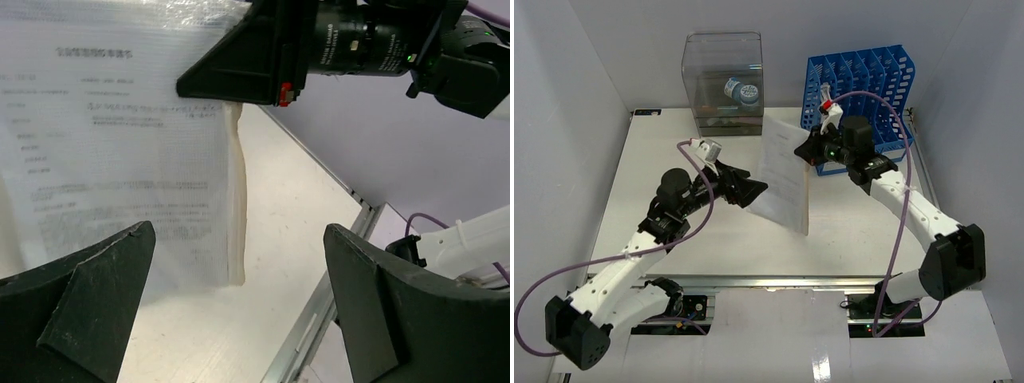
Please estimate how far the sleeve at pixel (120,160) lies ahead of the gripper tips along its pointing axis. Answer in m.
About 0.117 m.
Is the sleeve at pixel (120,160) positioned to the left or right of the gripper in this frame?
Left.
